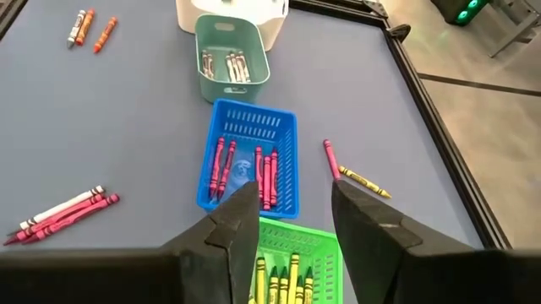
How much more distant from the viewpoint is the spot at pixel x=390, y=32 than the green tray seen at x=291, y=262?
A) 65.7 centimetres
B) 33.2 centimetres
C) 130.3 centimetres
-> B) 33.2 centimetres
What's the camera depth reading for the spot at pixel x=376, y=260?
A) 7.1 centimetres
B) 11.6 centimetres
-> A) 7.1 centimetres
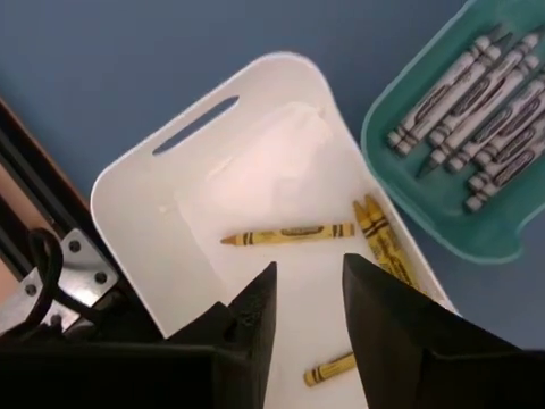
What's the camera depth reading for the spot at pixel x=346, y=198?
A) 37.2 centimetres
B) 24.5 centimetres
C) 16.1 centimetres
-> B) 24.5 centimetres
